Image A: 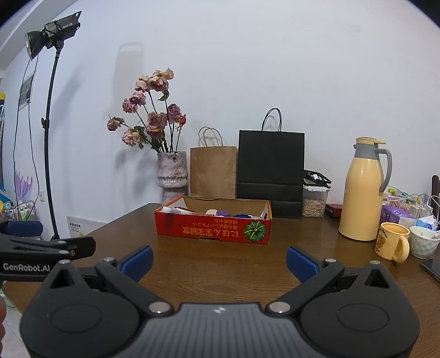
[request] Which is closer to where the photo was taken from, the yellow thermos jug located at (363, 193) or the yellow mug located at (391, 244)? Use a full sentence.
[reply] Of the two, the yellow thermos jug located at (363, 193) and the yellow mug located at (391, 244), the one nearest the camera is the yellow mug.
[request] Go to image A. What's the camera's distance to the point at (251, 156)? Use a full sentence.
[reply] From where the picture was taken, the point at (251, 156) is about 0.76 metres away.
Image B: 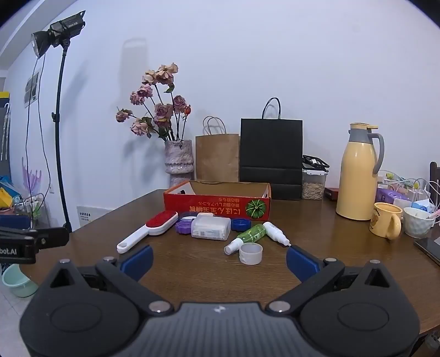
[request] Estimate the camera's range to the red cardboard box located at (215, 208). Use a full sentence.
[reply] From the lens, the red cardboard box located at (215, 208) is about 0.61 metres away.
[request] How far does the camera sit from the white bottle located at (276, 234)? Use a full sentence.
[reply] The photo places the white bottle located at (276, 234) at a depth of 0.45 metres.
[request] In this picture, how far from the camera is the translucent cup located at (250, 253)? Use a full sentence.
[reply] Measured from the camera, the translucent cup located at (250, 253) is 0.37 metres away.
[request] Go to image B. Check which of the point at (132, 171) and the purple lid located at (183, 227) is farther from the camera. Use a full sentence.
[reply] Of the point at (132, 171) and the purple lid located at (183, 227), the one farther from the camera is the point at (132, 171).
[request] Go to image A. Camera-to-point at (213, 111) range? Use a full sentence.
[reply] The distance from the camera to the point at (213, 111) is 0.85 metres.
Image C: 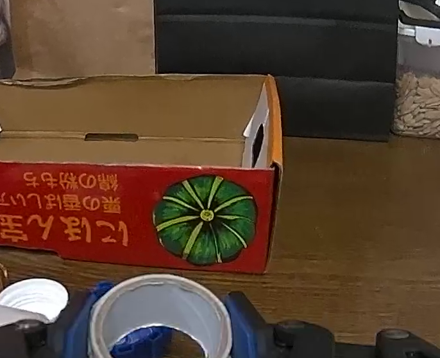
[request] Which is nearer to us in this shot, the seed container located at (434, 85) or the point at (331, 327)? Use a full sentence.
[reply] Between the seed container located at (434, 85) and the point at (331, 327), the one more in the foreground is the point at (331, 327).
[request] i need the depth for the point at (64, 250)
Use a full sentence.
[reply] Relative to the camera, the point at (64, 250) sits at a depth of 0.29 metres.
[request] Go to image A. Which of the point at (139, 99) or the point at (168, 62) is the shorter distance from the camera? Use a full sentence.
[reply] Comparing the point at (139, 99) and the point at (168, 62), the smaller distance from the camera belongs to the point at (139, 99).
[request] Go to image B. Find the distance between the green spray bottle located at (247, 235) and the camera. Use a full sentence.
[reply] In camera coordinates, the green spray bottle located at (247, 235) has a depth of 0.44 metres.
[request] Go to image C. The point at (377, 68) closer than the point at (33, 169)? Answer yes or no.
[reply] no
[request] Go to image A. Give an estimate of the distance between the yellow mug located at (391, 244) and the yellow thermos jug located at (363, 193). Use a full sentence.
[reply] The distance of the yellow mug located at (391, 244) from the yellow thermos jug located at (363, 193) is about 0.18 metres.
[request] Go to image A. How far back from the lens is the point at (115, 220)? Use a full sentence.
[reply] The camera is separated from the point at (115, 220) by 0.68 metres.
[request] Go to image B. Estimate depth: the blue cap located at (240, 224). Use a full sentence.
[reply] The blue cap located at (240, 224) is at a depth of 0.52 metres.
